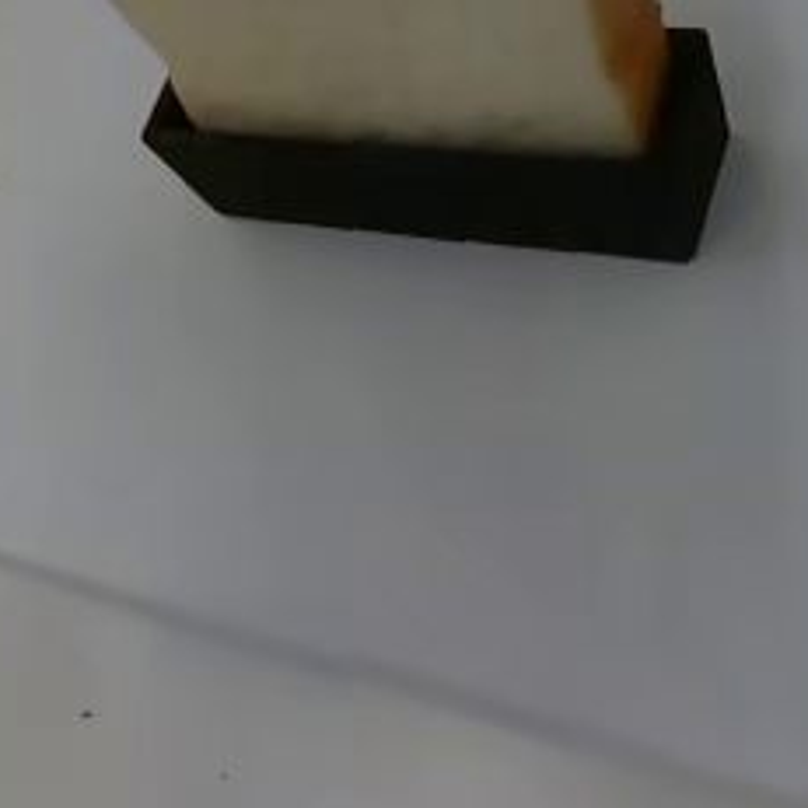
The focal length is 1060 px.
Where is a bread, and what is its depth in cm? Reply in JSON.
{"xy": [498, 75], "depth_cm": 29.8}
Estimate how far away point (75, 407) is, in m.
0.40
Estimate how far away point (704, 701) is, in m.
0.29
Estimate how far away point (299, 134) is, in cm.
35.4
